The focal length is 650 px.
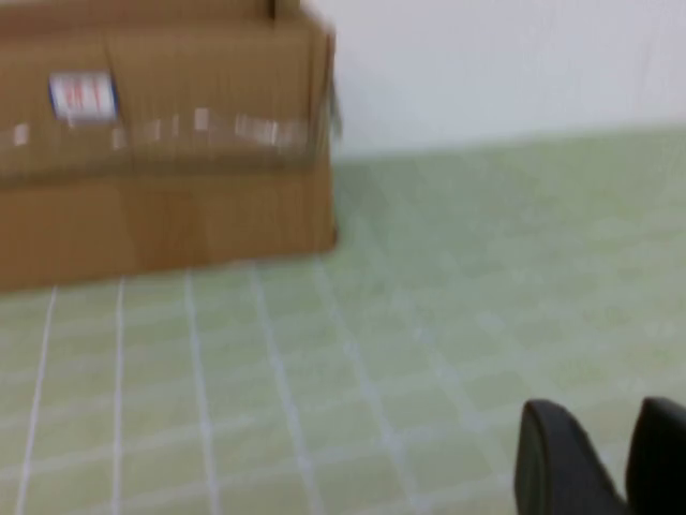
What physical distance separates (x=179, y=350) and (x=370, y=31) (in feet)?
1.16

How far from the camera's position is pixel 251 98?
0.42 m

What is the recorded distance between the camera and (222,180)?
454 millimetres

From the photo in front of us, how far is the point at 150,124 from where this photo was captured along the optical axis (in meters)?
0.42

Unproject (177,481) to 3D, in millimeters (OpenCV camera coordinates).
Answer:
(-85, 110, 343)

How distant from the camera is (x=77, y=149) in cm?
42.5

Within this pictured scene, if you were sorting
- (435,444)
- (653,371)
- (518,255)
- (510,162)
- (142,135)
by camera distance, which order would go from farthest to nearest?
(510,162), (518,255), (142,135), (653,371), (435,444)

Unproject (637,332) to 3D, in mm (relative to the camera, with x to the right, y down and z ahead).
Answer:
(191, 39, 421)

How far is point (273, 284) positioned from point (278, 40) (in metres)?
0.17

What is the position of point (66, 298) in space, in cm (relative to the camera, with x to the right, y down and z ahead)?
(-20.1, 2.0, 48.1)

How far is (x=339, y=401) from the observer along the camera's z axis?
0.38m

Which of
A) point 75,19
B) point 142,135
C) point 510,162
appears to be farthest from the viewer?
point 510,162

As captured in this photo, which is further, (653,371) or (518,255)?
(518,255)

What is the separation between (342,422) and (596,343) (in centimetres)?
17.2

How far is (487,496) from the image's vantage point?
325 millimetres

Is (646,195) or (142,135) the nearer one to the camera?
(142,135)

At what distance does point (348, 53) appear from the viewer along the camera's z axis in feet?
2.01

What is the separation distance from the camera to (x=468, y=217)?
0.55 metres

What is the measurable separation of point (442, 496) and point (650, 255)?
0.28 meters

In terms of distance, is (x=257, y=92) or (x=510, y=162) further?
(x=510, y=162)

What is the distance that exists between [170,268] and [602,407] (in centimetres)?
31.5

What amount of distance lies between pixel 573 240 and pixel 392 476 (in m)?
0.27

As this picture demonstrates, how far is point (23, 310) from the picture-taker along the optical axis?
472 millimetres
